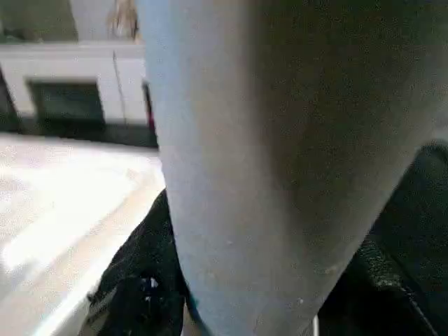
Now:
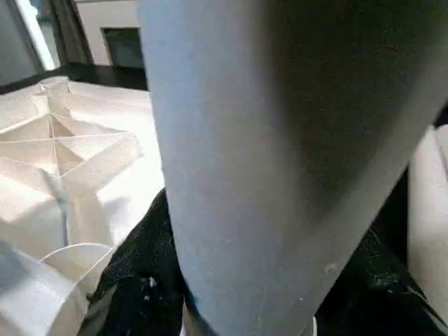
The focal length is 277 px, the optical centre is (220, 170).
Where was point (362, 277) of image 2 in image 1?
on the gripper
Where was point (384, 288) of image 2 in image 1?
on the gripper
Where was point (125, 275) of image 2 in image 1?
on the gripper
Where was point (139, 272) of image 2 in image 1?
on the gripper
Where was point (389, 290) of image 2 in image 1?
on the gripper
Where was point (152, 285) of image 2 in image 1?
on the gripper
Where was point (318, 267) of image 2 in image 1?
on the gripper
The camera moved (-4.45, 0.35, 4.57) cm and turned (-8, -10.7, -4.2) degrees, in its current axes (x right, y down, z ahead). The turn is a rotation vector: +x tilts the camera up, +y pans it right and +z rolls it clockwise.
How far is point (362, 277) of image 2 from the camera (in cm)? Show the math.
Match in image 1: it moves with the camera, so can't triangulate
Estimated depth ≈ 6.9 cm
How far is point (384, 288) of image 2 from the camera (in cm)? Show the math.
Match in image 1: it moves with the camera, so can't triangulate
Estimated depth ≈ 6.5 cm
